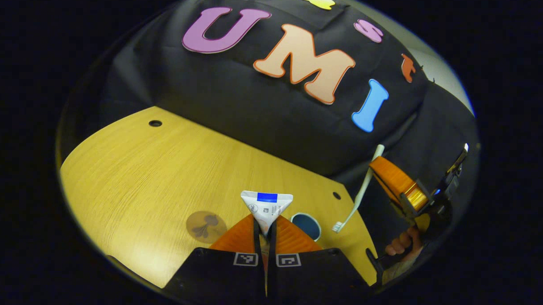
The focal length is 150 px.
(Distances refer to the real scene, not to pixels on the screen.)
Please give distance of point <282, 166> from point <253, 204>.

approximately 48.8 centimetres

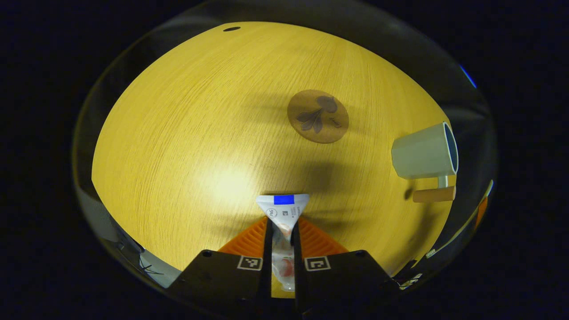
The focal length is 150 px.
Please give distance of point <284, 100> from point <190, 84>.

approximately 15.3 centimetres

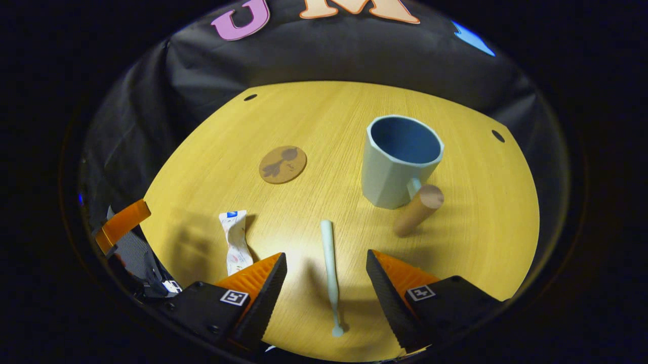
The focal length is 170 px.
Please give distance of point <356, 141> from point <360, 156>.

approximately 4.2 centimetres

